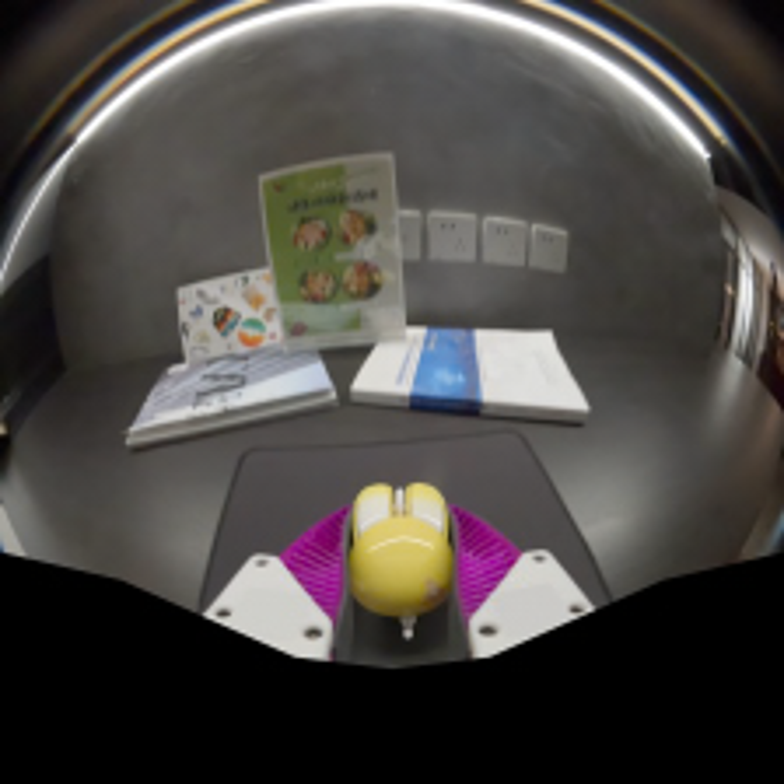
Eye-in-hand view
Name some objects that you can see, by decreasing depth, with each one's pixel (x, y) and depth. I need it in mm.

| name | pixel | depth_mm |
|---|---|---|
| white illustrated card | [236, 313] | 504 |
| white wall socket | [551, 246] | 503 |
| white wall socket | [505, 239] | 498 |
| white wall socket | [449, 236] | 495 |
| white wall socket | [411, 222] | 481 |
| green menu sign | [334, 246] | 431 |
| white blue book | [271, 383] | 405 |
| white blue book | [484, 372] | 398 |
| black mouse pad | [274, 495] | 246 |

